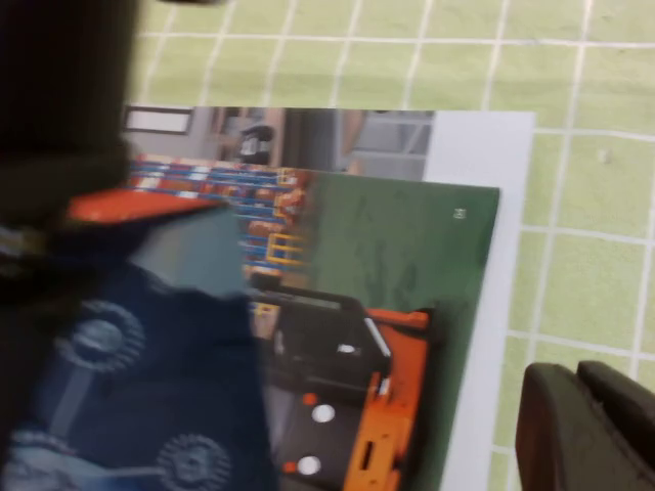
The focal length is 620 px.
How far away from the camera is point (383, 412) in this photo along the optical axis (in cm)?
27.4

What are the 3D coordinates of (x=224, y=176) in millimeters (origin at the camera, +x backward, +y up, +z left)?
(-351, 44, 56)

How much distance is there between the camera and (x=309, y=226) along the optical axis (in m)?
0.32

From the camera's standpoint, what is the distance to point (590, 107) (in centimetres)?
31.4

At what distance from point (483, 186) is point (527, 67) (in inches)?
3.24

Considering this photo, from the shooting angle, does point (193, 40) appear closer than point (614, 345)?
No

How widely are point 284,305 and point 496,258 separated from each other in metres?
0.11

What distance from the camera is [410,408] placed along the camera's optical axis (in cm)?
27.2

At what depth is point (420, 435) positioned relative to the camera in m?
0.27

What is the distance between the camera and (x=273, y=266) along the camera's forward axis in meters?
0.32

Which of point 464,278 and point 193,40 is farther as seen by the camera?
point 193,40

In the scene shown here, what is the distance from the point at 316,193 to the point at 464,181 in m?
0.08

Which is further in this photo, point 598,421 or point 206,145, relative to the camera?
point 206,145

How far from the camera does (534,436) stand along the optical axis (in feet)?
0.34

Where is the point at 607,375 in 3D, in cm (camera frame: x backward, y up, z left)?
(-10.4, -2.0, -4.7)

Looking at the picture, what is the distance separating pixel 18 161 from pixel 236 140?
9.90 inches

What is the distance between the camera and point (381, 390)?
0.28 metres

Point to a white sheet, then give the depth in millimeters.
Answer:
[481,134], 315 millimeters
